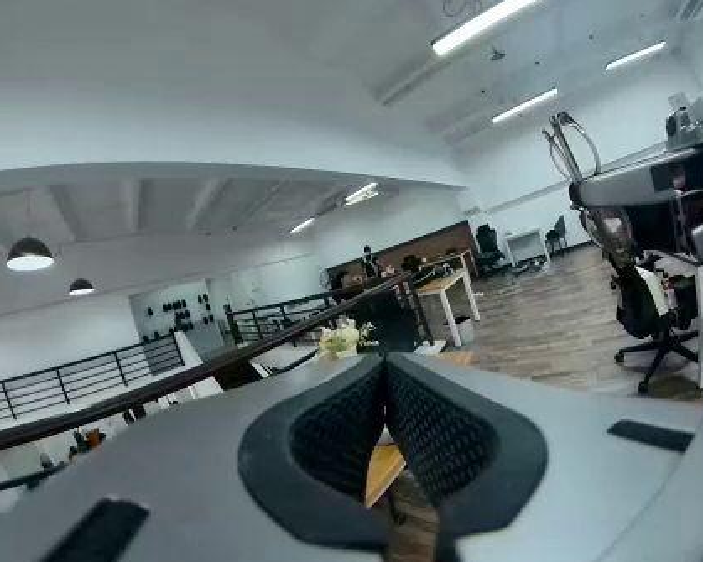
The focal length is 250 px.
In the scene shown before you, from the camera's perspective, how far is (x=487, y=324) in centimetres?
311.9

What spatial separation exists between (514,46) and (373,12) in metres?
2.409

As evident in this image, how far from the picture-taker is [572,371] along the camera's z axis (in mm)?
1536

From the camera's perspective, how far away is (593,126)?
10.498ft

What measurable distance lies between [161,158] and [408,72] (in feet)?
10.884

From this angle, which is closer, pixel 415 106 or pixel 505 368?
pixel 505 368

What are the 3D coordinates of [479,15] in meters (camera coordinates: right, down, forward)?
(0.997, -2.100, 1.202)

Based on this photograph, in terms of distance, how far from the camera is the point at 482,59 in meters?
2.633

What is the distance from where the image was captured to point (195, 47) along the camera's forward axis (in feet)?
4.478

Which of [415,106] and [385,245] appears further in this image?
[385,245]

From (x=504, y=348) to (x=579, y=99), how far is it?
533.5cm

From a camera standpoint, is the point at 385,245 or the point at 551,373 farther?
the point at 385,245

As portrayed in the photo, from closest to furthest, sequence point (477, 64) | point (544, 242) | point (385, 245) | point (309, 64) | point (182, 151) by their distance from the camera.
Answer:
1. point (182, 151)
2. point (309, 64)
3. point (477, 64)
4. point (544, 242)
5. point (385, 245)

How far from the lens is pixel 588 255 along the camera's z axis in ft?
12.345

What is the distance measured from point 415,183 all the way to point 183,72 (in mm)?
3262

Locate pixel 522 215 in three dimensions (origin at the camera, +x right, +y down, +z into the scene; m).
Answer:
(3.964, -1.412, 4.975)

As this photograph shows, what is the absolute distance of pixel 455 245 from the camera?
18.671 ft

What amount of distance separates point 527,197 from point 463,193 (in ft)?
4.969

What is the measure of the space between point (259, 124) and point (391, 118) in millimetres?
2510

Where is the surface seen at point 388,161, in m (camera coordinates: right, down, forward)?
(0.468, -1.543, 3.026)

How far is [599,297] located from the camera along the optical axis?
2.245 metres

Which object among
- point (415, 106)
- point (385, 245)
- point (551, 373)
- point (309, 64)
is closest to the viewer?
point (551, 373)

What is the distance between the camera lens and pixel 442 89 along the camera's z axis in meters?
3.320
